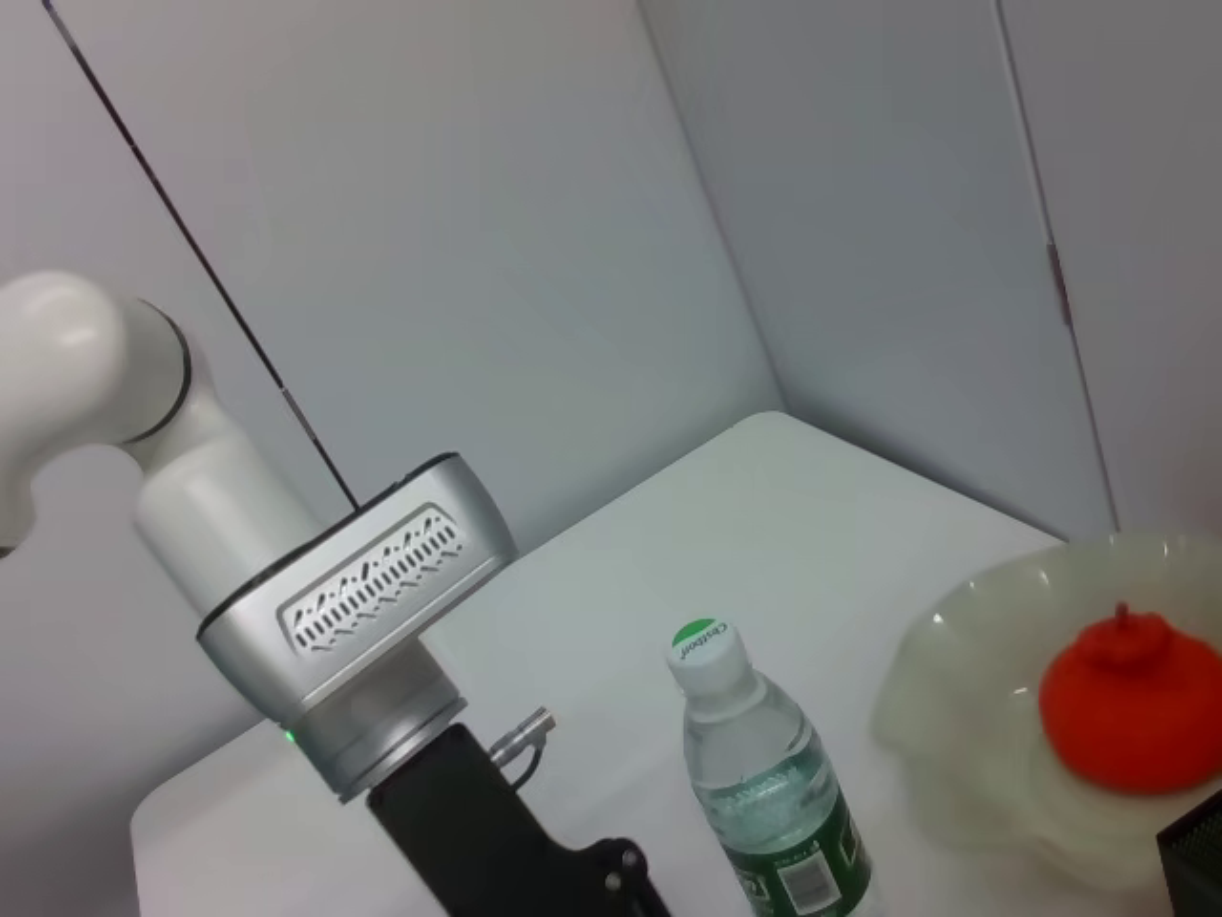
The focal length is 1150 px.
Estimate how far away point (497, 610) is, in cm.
89.1
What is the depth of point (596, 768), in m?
0.700
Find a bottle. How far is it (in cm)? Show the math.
Pixel: (764, 788)
Opposite edges: (697, 803), (825, 751)
Apparent size = √((825 − 697)² + (803 − 751)²) = 138 px
Physical size ≈ 5.9 cm
Distance from the camera = focal length × physical size ÷ apparent size = 1150 × 5.9 ÷ 138 = 49.2 cm
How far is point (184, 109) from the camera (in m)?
0.759
